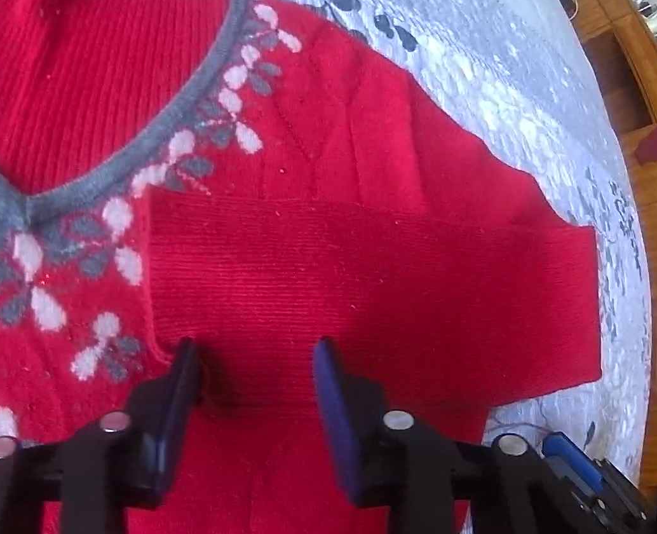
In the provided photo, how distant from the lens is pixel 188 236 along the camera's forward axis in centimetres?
12.6

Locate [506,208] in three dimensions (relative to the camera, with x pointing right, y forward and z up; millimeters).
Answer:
(123, 246, 37)

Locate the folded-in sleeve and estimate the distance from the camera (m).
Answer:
(321,273), 0.148 m

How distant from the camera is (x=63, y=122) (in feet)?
0.357

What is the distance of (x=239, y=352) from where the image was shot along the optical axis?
129 mm

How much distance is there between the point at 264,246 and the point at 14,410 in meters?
0.103

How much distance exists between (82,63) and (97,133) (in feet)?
0.111

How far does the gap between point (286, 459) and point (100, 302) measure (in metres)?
0.088

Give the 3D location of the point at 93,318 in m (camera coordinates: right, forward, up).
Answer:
(-0.072, 0.105, -0.017)

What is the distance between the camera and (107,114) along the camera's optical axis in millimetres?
119

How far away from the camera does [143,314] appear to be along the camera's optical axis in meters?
0.115

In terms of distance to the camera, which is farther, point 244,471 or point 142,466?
point 244,471

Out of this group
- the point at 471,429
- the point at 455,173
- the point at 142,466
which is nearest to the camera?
the point at 142,466

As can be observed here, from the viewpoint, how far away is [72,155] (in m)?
0.109

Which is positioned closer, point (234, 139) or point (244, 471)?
point (244, 471)

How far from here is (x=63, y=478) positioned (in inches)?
2.08

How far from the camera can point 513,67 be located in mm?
328

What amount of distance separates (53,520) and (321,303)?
0.124 meters
